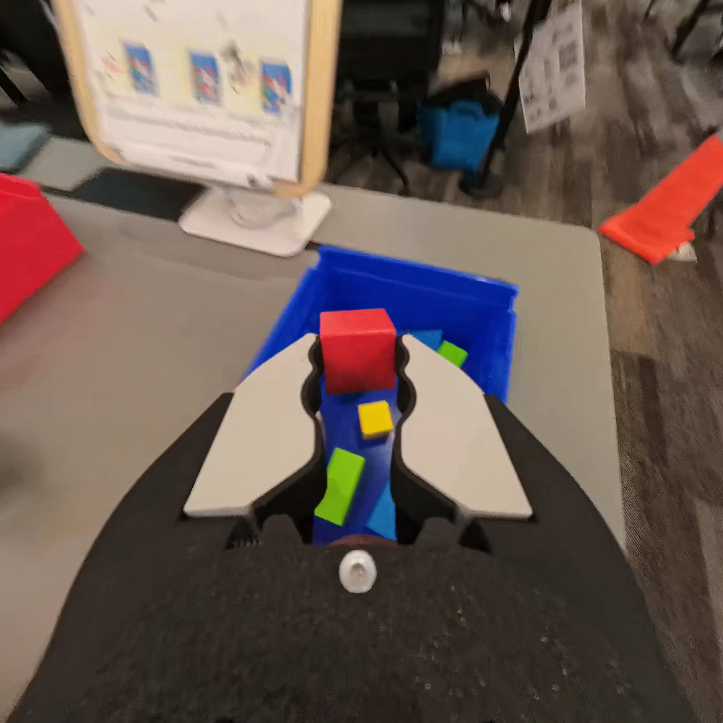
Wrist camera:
The point at (x=452, y=207) has a depth from the camera of 0.531 m.
The picture puts the point at (x=181, y=8) at a depth of 0.311 m.
Along the camera's viewing axis, the point at (x=716, y=202) is 1.587 m out.
With the point at (x=141, y=212) set to zero depth, the point at (x=376, y=58) sits at 0.731 m.
In terms of distance to the camera, between the point at (x=462, y=413) and the point at (x=523, y=601) the larger belongs to the point at (x=462, y=413).
